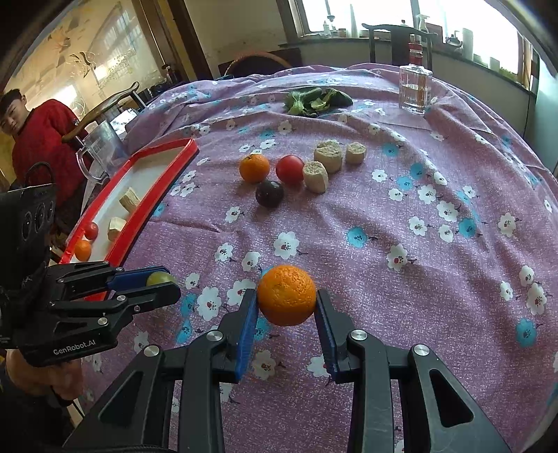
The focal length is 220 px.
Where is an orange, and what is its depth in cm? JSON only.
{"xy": [285, 290], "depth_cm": 10.8}
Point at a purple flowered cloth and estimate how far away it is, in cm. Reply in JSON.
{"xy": [431, 241], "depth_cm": 15.8}
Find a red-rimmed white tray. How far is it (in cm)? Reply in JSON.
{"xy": [152, 170], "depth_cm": 34.5}
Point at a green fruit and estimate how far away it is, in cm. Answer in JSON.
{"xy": [157, 277], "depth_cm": 15.3}
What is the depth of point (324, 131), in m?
0.280
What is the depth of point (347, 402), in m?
0.105
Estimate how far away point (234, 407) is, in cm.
11.7
